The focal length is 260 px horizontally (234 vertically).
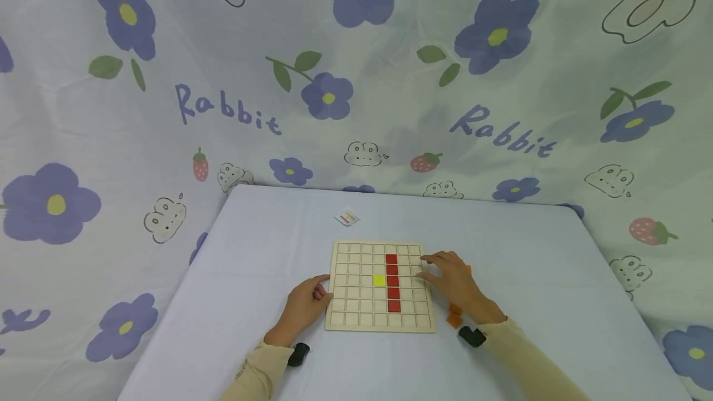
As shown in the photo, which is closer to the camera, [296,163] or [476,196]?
[296,163]

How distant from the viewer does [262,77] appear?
50.2 cm

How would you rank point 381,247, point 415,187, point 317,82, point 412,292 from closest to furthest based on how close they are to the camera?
1. point 317,82
2. point 412,292
3. point 381,247
4. point 415,187

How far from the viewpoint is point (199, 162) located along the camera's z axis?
588 millimetres

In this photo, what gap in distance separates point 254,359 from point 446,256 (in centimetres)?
39.2

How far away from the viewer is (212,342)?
46.8 centimetres

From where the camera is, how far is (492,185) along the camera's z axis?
70.5cm

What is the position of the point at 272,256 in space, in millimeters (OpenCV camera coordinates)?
(-213, 148, 610)

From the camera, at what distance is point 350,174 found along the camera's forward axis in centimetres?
71.2

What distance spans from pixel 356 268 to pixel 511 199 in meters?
0.510

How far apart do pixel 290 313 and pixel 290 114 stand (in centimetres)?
44.4

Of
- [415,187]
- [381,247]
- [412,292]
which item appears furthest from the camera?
[415,187]

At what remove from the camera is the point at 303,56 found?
18.13 inches

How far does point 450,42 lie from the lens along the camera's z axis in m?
0.420

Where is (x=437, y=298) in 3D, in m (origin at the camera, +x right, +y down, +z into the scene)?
(0.161, 0.235, 0.553)

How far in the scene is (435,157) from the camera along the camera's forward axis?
2.066 feet

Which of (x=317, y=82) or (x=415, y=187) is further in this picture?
(x=415, y=187)

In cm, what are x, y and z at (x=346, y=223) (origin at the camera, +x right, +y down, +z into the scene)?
(-4.2, 6.9, 67.6)

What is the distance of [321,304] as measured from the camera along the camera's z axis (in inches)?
19.77

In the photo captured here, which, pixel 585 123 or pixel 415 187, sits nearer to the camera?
pixel 585 123

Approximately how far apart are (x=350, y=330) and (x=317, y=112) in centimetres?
49.8

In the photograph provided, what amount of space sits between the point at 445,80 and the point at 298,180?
464 mm

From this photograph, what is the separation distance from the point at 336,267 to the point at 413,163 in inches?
13.26
